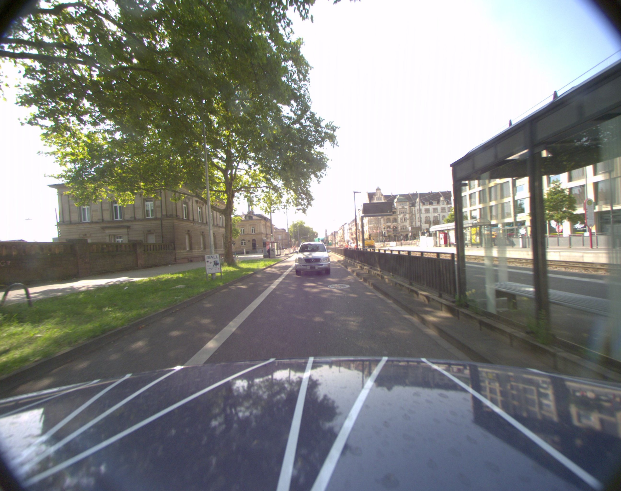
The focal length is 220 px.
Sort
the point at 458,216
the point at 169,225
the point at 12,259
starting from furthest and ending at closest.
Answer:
the point at 169,225, the point at 12,259, the point at 458,216

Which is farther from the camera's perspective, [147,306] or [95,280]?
[95,280]

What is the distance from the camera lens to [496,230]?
3.78 meters

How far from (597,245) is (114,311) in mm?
24379

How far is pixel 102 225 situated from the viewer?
79.9ft

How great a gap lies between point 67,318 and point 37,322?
44cm

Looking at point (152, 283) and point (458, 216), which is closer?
point (458, 216)

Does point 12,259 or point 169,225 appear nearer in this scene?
point 12,259

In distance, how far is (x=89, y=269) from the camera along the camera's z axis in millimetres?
15025

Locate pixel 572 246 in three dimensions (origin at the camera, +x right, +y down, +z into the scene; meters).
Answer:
(17.90, -0.07, 14.94)

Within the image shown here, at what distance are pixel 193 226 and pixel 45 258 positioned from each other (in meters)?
15.9

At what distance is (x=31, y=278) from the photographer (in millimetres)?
11953

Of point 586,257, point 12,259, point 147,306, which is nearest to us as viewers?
point 147,306

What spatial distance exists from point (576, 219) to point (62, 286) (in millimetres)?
45717

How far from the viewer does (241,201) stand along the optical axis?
1011 inches

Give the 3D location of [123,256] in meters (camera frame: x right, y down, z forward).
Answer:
(-15.30, 0.72, 17.75)

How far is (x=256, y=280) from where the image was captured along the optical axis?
1088 centimetres

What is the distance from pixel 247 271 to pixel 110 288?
675cm

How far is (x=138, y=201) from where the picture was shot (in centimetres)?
2437

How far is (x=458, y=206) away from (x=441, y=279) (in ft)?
4.94

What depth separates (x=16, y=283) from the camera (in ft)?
37.3

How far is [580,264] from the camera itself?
10204 mm

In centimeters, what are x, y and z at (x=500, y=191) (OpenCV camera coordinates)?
(330, -99, 382)
